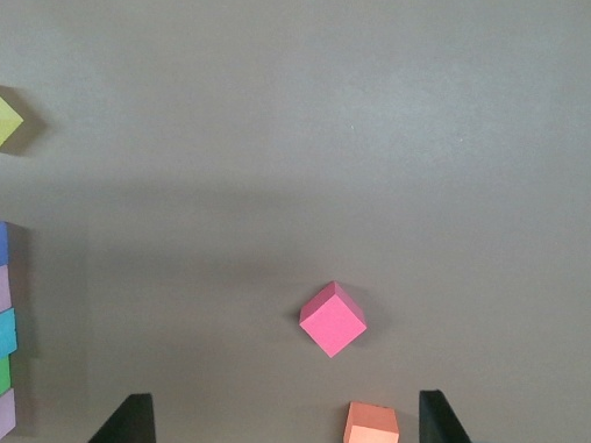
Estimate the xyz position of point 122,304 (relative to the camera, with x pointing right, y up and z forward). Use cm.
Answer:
(-23.7, -11.4, 62.5)

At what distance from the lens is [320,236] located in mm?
590

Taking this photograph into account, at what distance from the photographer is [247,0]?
1.810 feet

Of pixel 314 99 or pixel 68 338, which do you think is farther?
pixel 68 338

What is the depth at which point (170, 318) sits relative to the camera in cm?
62.3

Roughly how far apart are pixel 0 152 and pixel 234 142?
1.011 feet

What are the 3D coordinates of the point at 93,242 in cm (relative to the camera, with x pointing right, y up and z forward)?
(-27.0, -2.9, 61.4)

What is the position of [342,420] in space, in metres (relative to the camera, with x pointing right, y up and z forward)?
(0.067, -0.283, 0.629)

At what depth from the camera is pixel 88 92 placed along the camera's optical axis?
58.3cm

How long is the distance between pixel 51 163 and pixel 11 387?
33.2cm

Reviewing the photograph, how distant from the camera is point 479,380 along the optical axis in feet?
1.982

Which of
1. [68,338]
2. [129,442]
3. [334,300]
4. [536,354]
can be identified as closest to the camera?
[129,442]

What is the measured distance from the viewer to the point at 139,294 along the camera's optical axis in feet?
2.039

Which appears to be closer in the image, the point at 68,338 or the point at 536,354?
the point at 536,354

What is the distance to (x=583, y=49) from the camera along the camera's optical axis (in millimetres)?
530

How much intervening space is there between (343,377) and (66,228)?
426mm

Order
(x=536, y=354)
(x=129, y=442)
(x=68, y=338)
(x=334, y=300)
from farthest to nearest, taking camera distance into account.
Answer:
(x=68, y=338) → (x=536, y=354) → (x=334, y=300) → (x=129, y=442)

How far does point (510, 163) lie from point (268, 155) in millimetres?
307

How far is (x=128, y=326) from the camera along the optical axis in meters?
0.630

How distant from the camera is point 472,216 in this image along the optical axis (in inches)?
22.45

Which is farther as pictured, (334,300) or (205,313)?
(205,313)

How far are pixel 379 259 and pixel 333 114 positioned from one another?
196 millimetres

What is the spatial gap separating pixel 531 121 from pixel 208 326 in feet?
1.631
